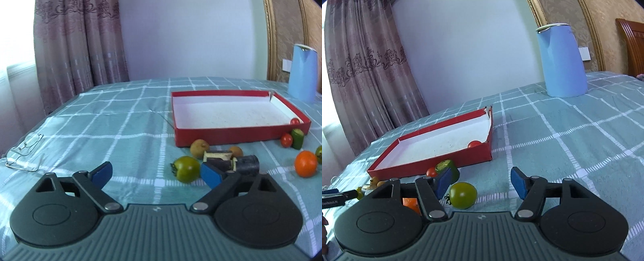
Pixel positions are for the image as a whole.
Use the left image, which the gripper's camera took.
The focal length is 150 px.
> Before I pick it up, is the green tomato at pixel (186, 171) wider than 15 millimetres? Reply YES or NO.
YES.
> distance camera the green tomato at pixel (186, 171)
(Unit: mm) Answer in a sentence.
It's about 162 millimetres away.
